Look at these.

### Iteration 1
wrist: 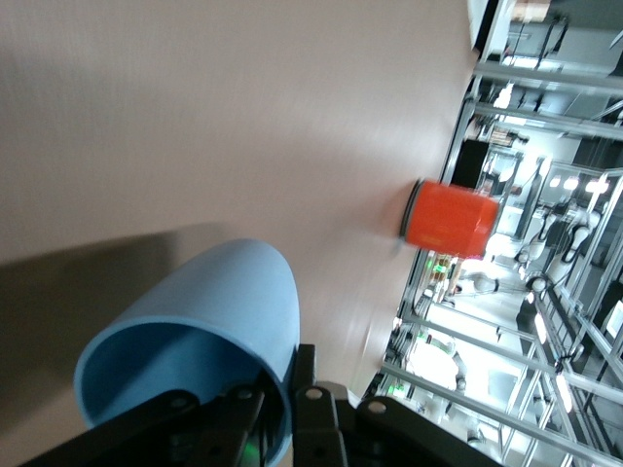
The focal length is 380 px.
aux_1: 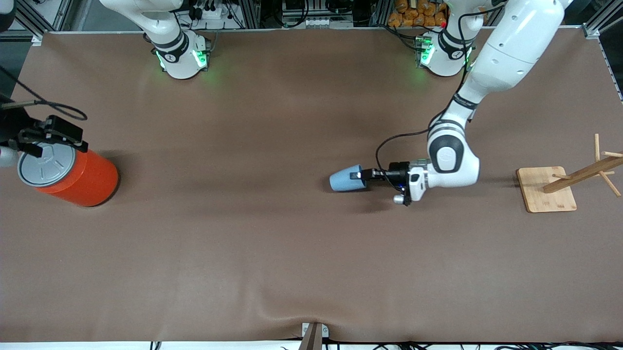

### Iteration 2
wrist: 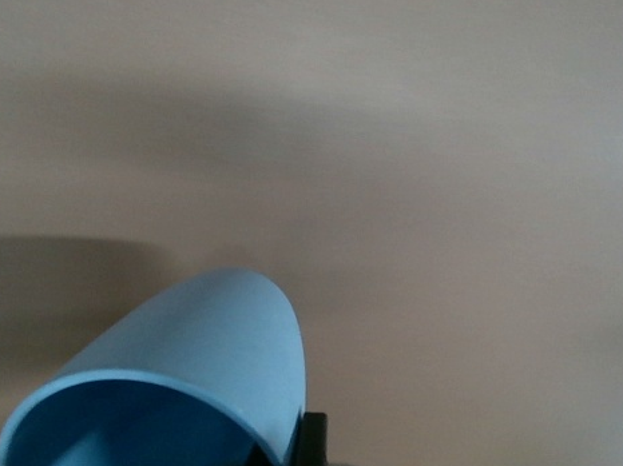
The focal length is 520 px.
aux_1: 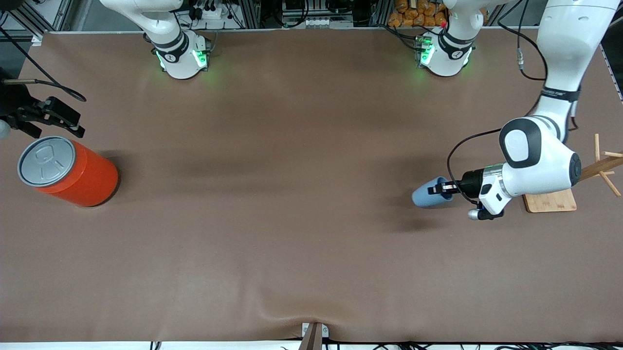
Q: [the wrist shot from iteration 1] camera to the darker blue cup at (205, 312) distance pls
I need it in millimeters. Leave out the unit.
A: 117

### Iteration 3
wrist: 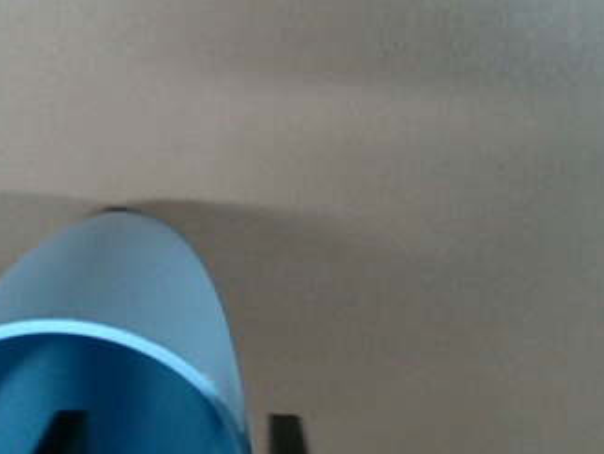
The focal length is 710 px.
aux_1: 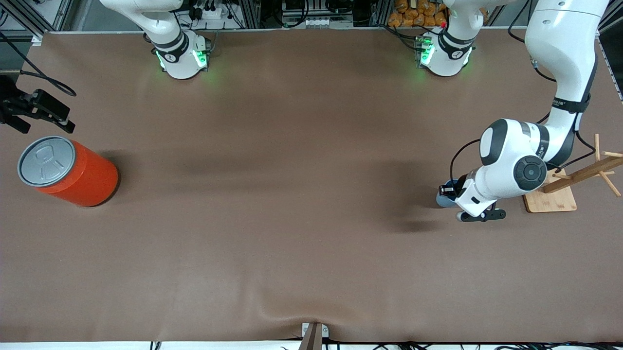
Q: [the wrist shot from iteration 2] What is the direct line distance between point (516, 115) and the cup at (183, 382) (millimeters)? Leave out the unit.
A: 298
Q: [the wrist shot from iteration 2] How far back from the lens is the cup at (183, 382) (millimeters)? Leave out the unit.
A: 115
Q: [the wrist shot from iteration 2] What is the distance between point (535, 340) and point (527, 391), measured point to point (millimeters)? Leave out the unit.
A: 51
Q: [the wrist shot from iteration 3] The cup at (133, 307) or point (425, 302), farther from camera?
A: point (425, 302)
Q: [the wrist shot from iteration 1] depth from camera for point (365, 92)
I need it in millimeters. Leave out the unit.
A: 445
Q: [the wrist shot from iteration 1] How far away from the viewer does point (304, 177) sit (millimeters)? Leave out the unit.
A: 362
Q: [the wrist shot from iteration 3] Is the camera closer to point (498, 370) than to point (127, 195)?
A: Nope.
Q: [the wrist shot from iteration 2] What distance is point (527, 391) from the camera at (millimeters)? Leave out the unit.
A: 438
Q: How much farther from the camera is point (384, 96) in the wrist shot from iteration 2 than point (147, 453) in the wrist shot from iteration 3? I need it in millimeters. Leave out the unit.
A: 86
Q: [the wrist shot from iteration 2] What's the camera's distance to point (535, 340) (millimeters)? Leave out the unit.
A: 422
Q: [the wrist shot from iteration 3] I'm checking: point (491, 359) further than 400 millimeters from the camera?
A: Nope.
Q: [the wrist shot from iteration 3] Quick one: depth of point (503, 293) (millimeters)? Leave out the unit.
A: 265
